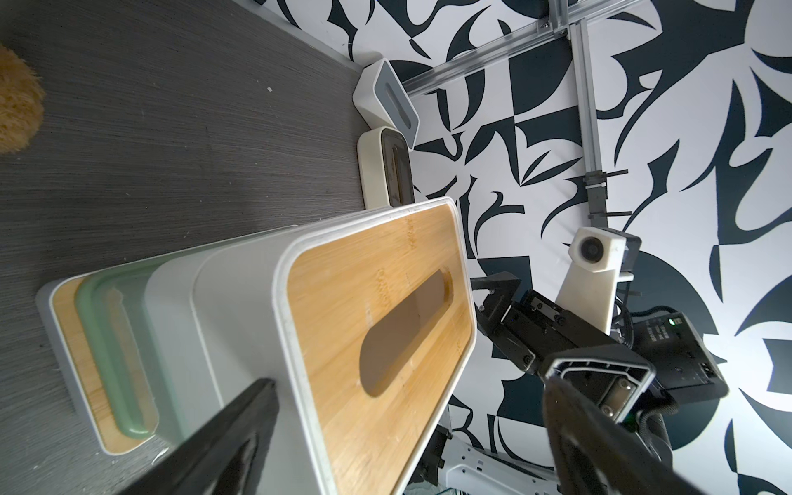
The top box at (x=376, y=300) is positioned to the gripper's left.
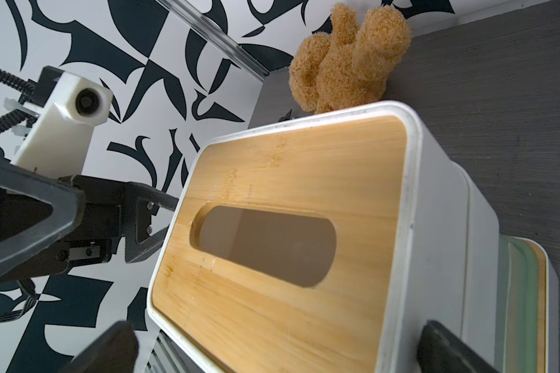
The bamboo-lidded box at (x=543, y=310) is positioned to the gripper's right.
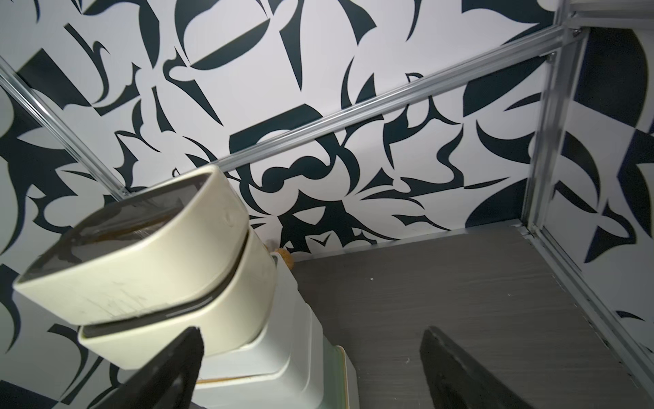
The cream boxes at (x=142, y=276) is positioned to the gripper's left.
